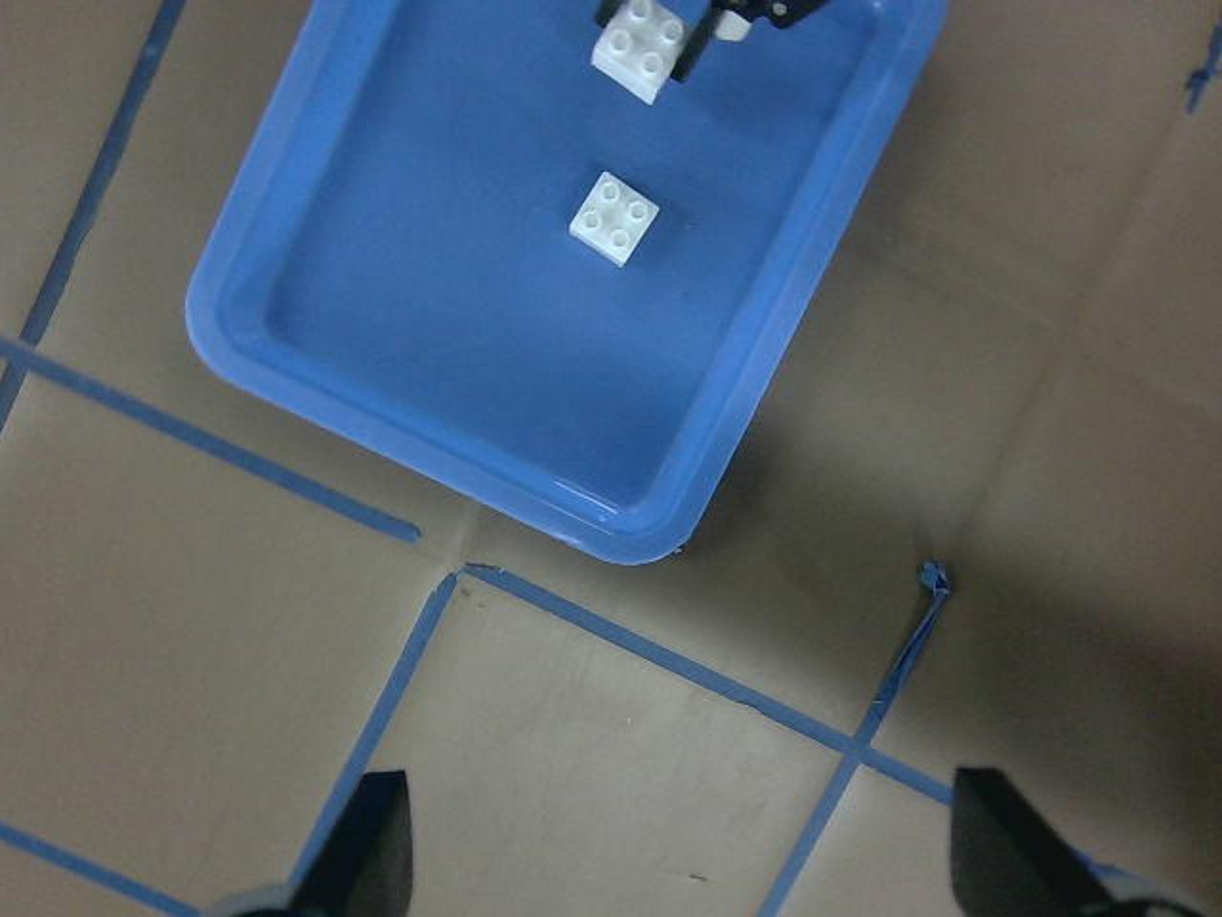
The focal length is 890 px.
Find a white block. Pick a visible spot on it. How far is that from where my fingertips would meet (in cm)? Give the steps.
Where the fingertips would meet: pixel (684, 779), depth ≈ 16.0 cm
White block: pixel (613, 218), depth ≈ 42.9 cm
Ahead = object depth - fingertip depth = 42.9 - 16.0 = 26.9 cm
Right of the fingertips ≈ -1.3 cm
Down from the fingertips ≈ -17.5 cm
Distance = √(ahead² + right² + down²) = √(26.9² + (-1.3)² + (-17.5)²) = 32.1 cm
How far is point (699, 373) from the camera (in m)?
0.457
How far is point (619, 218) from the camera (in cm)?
42.9
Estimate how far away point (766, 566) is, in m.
0.470
